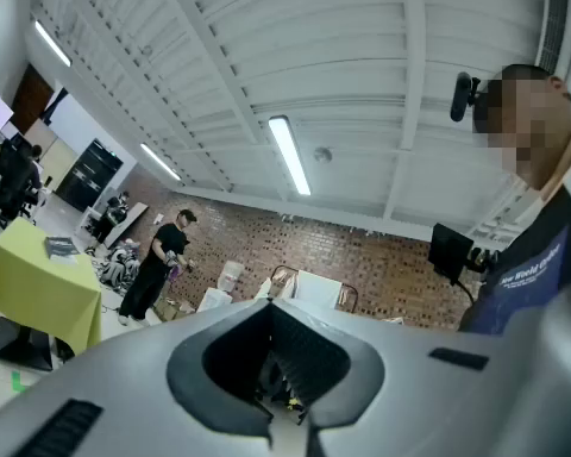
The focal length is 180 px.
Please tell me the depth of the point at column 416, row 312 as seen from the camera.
about 199 cm
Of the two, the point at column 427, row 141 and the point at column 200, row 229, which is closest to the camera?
the point at column 427, row 141
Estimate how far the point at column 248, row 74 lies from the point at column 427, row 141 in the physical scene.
about 203 cm
